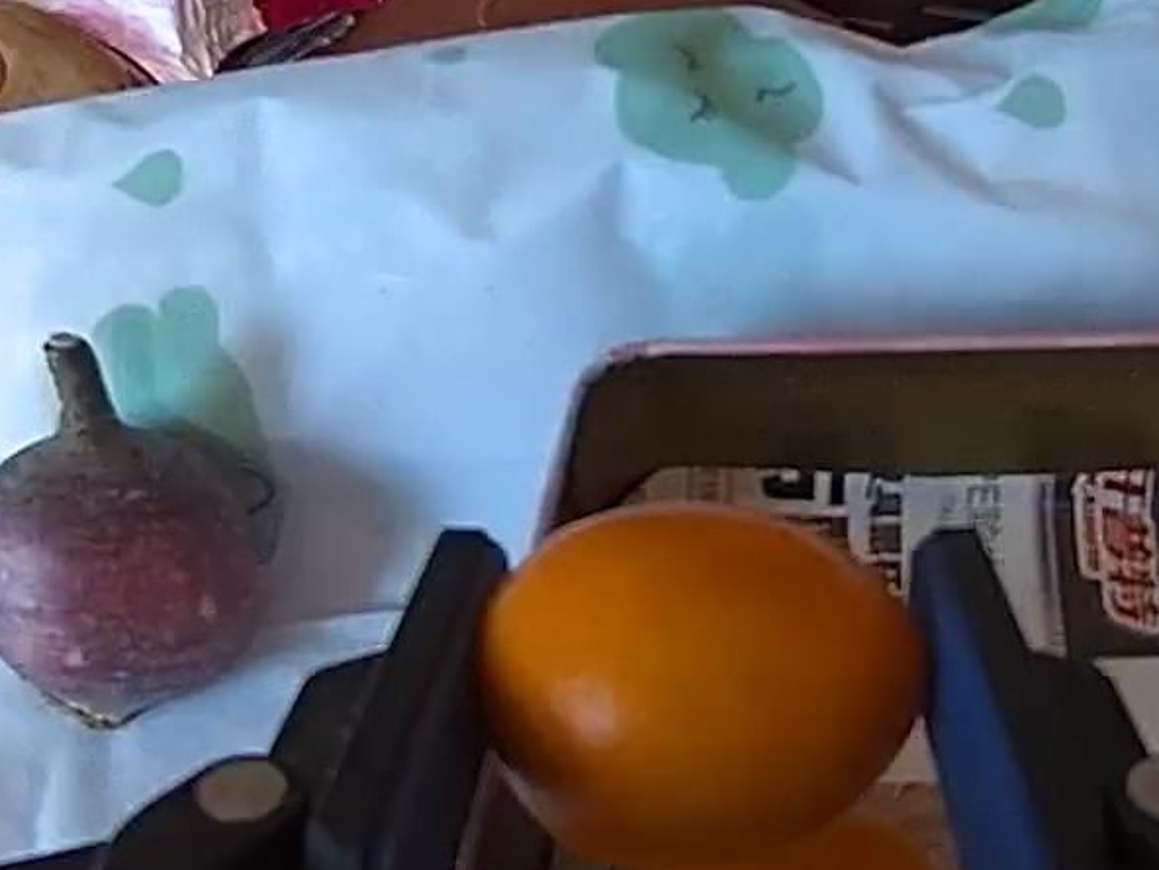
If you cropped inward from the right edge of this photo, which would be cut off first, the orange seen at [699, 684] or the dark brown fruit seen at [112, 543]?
the orange
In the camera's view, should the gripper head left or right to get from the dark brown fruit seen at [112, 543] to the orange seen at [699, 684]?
right
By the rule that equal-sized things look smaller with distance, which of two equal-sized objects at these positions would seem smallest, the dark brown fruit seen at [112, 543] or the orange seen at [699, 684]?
the dark brown fruit
